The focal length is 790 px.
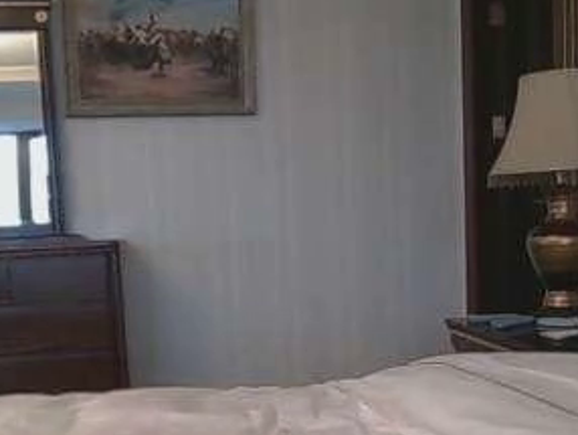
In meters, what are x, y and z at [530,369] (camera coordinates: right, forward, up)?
(0.409, 1.313, -0.257)

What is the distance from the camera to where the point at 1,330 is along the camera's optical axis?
2936 millimetres

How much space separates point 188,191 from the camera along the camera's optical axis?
355.4cm

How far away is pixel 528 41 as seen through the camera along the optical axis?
3.51m

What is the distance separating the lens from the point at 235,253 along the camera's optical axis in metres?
3.59

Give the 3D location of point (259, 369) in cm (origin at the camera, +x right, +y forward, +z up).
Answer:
(-13.4, 359.3, -70.0)

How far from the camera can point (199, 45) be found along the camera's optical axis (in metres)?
3.56

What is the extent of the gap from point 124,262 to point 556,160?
194.7 centimetres

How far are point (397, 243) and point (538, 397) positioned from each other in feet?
8.57

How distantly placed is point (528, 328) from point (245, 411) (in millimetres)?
1129

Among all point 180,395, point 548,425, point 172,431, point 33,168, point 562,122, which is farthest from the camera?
point 33,168

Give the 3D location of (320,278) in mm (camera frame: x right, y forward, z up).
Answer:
(145, 3655, -286)

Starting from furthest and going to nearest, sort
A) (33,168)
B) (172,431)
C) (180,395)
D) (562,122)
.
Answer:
(33,168) > (562,122) > (180,395) > (172,431)

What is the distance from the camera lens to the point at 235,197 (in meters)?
3.59

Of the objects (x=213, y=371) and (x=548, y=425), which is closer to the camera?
(x=548, y=425)

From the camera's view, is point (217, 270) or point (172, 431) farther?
point (217, 270)

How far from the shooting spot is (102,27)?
3488 mm

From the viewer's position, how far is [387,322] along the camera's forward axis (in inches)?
146.03

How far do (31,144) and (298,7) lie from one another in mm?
1313

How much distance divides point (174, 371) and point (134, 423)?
7.480 ft

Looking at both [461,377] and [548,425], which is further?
[461,377]

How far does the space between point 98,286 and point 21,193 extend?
0.67m

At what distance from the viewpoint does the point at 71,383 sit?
2.98 meters
